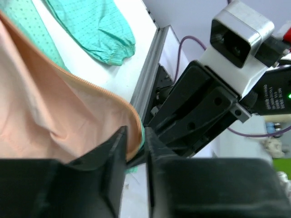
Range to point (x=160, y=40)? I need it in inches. The depth is 21 in.
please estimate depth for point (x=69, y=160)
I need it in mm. About 80 mm.
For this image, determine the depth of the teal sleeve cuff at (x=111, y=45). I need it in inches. 13 in, roughly.
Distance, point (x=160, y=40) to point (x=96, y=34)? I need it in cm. My estimate is 29 cm.
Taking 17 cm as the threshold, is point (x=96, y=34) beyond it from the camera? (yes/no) Yes.
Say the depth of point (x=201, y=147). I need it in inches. The camera is 8 in from point (x=201, y=147).
